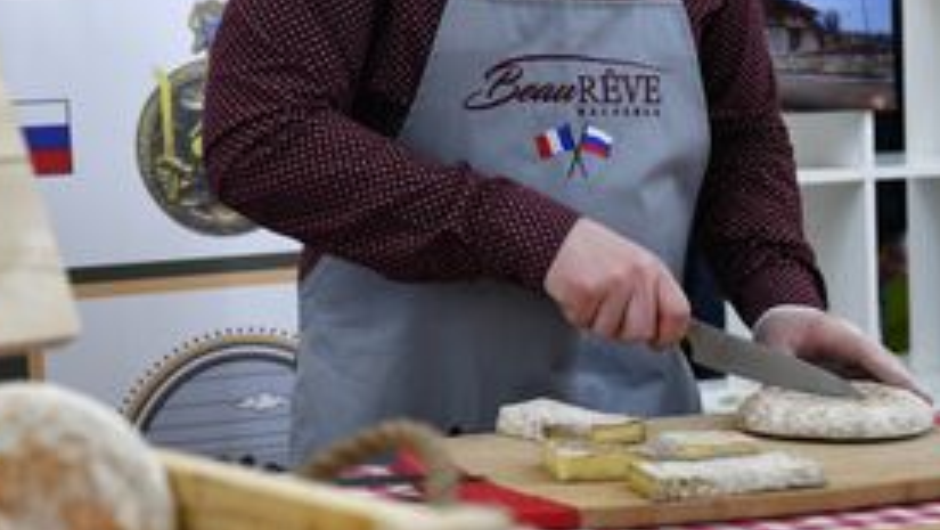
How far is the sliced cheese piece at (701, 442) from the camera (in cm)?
164.9
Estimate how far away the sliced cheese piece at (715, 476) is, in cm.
155.4
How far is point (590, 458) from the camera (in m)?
1.611
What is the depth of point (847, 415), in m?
1.792
